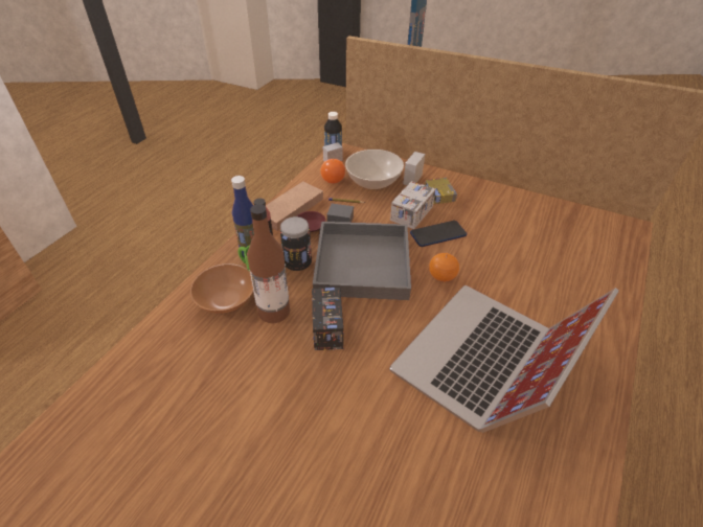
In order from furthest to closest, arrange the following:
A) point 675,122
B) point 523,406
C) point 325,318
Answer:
point 675,122 > point 325,318 > point 523,406

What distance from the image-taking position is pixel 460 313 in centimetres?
108.0

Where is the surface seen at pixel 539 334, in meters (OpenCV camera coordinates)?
(0.404, 0.153, 1.042)

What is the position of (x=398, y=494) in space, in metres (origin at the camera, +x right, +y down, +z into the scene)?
(0.078, 0.393, 0.802)

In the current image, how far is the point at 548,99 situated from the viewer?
4.501 feet

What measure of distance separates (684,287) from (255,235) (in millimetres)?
2130

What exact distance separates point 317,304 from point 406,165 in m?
0.613

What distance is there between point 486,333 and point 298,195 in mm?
664

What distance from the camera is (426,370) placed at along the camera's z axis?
967 millimetres

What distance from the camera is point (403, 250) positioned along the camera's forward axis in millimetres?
1243

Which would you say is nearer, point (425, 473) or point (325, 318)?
point (425, 473)

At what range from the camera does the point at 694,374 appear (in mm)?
1878

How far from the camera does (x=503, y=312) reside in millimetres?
1084

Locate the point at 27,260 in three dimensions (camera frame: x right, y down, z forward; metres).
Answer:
(-1.666, -0.014, 2.269)

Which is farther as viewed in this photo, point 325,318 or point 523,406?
point 325,318

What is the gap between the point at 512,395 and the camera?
0.881 metres

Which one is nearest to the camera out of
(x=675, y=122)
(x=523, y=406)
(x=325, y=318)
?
(x=523, y=406)

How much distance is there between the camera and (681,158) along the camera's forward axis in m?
1.319

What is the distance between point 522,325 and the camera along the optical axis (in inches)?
41.62

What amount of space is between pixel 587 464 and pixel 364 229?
2.361ft

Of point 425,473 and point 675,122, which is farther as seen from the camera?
point 675,122

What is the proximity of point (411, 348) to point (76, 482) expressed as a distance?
0.684 metres

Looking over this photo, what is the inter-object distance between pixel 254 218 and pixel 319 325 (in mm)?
262
